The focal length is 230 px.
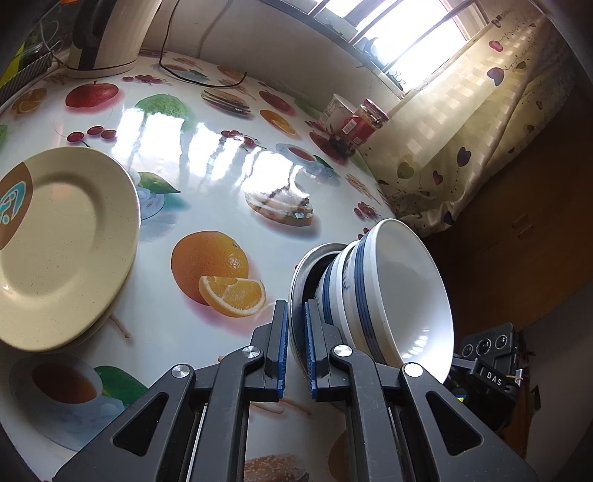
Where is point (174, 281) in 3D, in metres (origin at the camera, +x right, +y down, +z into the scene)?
(-0.086, 0.023, 0.145)

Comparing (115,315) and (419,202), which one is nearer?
(115,315)

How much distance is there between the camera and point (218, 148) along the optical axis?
24.2 cm

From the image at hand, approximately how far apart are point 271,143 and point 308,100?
0.365 metres

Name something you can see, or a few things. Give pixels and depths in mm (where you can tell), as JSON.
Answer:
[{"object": "kettle", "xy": [111, 33]}, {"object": "red-lidded jar", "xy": [365, 122], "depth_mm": 393}, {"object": "curtain", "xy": [463, 129], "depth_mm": 488}, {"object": "cream plate", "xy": [62, 244]}, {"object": "table", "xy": [222, 148], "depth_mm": 246}, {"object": "metal bowl", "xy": [298, 274]}]

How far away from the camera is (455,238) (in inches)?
34.51

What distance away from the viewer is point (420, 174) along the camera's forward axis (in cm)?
60.4

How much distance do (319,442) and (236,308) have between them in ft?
0.445

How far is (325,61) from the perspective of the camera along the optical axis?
452 millimetres

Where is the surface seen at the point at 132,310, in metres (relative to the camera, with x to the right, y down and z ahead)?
(-0.106, 0.040, 0.117)

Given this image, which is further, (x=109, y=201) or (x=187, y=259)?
(x=187, y=259)

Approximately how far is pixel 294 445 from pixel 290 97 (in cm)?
67.4

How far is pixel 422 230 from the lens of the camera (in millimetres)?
632

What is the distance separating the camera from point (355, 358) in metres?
0.073

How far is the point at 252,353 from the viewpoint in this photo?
76 mm

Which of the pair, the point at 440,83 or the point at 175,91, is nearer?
the point at 175,91

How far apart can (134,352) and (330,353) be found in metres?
0.119

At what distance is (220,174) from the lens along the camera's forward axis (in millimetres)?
223
